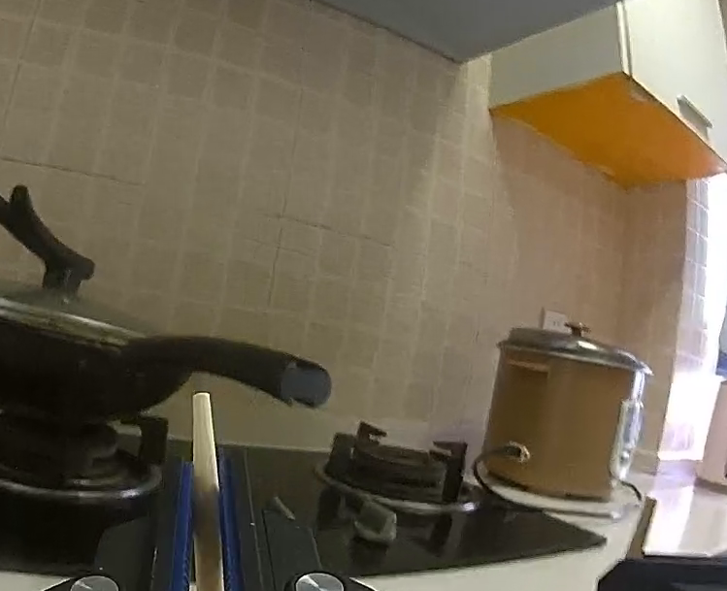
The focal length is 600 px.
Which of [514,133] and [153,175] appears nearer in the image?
[153,175]

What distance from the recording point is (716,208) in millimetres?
1391

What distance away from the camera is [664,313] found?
133.6 cm

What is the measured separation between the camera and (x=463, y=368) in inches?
45.48

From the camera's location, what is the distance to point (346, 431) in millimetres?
1014

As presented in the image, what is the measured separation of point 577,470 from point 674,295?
680mm

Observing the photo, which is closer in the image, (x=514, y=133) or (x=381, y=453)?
(x=381, y=453)

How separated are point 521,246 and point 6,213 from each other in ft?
3.387

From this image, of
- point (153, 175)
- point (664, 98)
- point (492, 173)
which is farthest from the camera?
point (492, 173)

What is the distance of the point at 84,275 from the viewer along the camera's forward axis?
1.775ft

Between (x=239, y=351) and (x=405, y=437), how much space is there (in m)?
0.781

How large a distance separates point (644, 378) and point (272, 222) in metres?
0.661

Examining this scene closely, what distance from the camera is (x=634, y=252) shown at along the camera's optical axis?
1439 mm

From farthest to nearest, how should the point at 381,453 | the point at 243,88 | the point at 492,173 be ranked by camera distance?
the point at 492,173, the point at 243,88, the point at 381,453

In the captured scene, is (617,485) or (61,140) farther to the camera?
(617,485)

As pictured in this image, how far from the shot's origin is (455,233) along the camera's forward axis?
113.7cm

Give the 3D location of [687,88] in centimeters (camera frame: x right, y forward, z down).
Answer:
(67.7, 102.9, -40.7)

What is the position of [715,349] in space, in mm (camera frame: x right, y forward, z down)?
(957, 1393, 124)

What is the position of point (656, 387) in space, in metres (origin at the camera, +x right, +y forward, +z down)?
(0.725, 1.318, 0.204)

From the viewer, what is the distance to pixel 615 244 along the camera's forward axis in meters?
1.444

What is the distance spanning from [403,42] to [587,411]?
728 mm

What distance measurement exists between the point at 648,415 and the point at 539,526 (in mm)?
822

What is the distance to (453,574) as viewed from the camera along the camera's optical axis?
1.555ft
